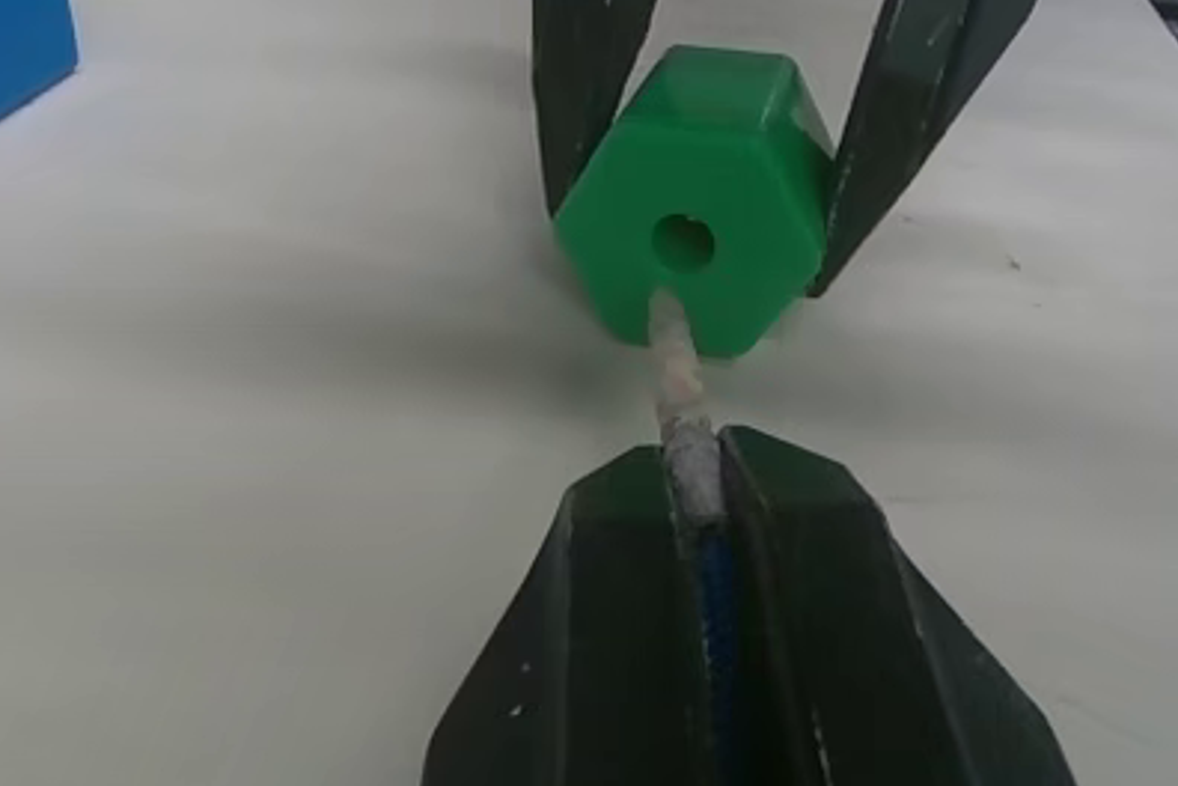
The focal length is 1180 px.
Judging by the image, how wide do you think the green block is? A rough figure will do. Roughly 1 inch.
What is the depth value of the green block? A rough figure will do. It's 5 inches away.
